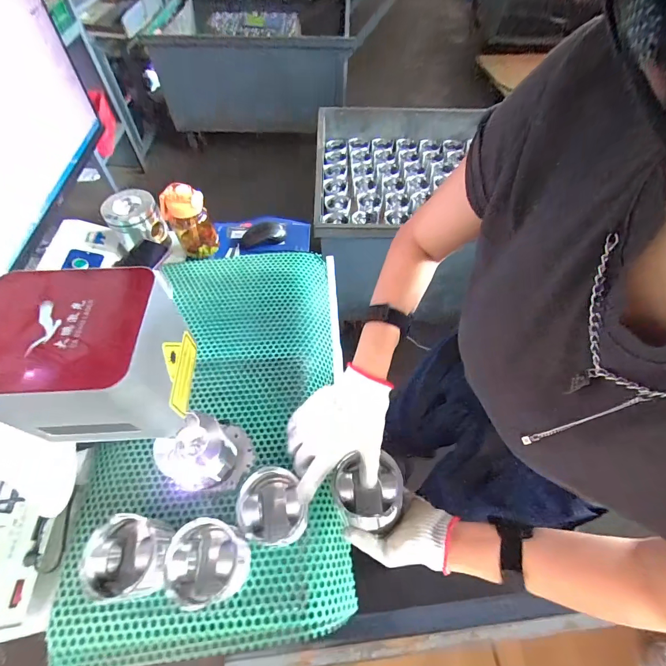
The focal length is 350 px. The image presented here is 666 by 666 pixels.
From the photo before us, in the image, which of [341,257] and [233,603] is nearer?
[233,603]

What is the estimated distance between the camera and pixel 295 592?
1.565 ft

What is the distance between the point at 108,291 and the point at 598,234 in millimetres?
333

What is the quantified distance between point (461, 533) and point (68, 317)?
1.464 feet

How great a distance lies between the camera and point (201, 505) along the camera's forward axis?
0.535 m

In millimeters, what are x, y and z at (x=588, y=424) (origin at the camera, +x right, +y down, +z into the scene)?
(177, 63, 243)

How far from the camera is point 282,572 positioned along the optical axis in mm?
491

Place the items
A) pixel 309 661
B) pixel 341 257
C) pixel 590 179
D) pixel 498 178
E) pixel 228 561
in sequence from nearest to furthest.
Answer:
pixel 590 179
pixel 498 178
pixel 228 561
pixel 309 661
pixel 341 257

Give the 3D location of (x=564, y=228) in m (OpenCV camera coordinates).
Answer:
(0.160, -0.072, 0.242)

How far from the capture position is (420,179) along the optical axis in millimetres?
1408

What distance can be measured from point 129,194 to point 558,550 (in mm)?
984

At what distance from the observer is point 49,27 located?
0.572 metres

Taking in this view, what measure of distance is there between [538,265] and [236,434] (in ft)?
1.704

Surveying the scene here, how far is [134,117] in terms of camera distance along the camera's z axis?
7.556 ft

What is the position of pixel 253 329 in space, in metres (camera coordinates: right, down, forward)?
(-0.164, -0.007, 0.724)

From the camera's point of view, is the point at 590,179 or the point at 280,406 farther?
the point at 280,406

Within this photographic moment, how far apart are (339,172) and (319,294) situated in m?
0.831

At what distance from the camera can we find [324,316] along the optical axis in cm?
78.1

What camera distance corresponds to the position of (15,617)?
0.465m

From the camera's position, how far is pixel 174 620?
463 millimetres

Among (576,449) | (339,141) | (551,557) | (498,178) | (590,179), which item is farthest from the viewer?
(339,141)

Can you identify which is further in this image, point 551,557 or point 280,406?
point 280,406

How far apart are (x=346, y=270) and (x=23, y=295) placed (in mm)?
1024
